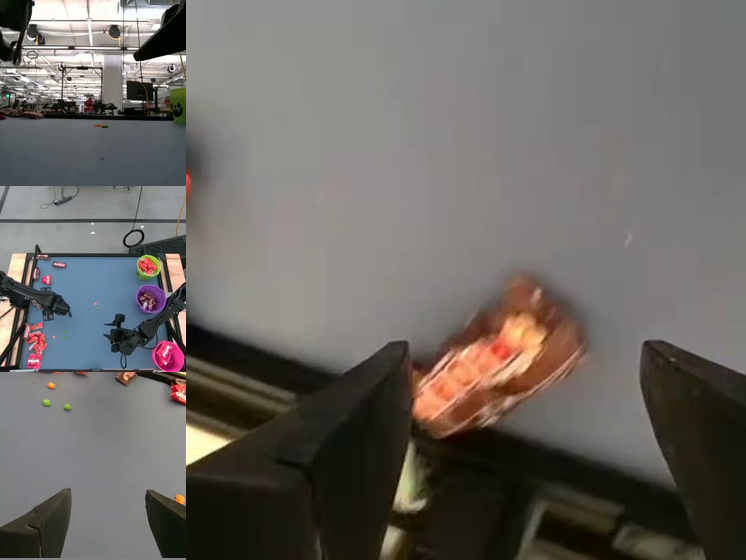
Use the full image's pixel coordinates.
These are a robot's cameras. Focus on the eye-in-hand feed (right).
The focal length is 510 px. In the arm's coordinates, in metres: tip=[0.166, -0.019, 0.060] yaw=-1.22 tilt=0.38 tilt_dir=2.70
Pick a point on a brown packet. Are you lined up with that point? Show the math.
Brown packet: pixel (496, 353)
Going straight down, the gripper lands at: (570, 221)
Gap right in the picture ≈ -0.019 m
Gap up in the picture ≈ -0.049 m
Picture right, in the arm's axes = (cos(yaw), sin(yaw)) = (cos(-1.22), sin(-1.22)) = (0.344, -0.939)
Picture up, in the arm's axes = (-sin(yaw), cos(yaw)) = (0.939, 0.344)
Move = gap right × picture right + gap up × picture up = -0.019 × (0.344, -0.939) + (-0.049) × (0.939, 0.344) = (-0.053, 0.001) m
New position = tip + move = (0.166, -0.019) + (-0.053, 0.001) = (0.113, -0.018) m
Distance to move = √((-0.053)² + 0.001²) = 0.053 m
Lined up (within 0.02 m)? 0.053 ≥ 0.02, so no
